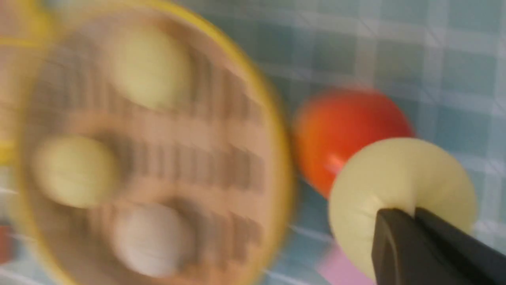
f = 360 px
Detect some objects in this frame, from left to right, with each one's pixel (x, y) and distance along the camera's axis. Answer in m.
red block: [6, 249]; 0.340 m
white ball: [152, 240]; 0.261 m
yellow rimmed basket: [222, 159]; 0.285 m
red ball: [335, 125]; 0.226 m

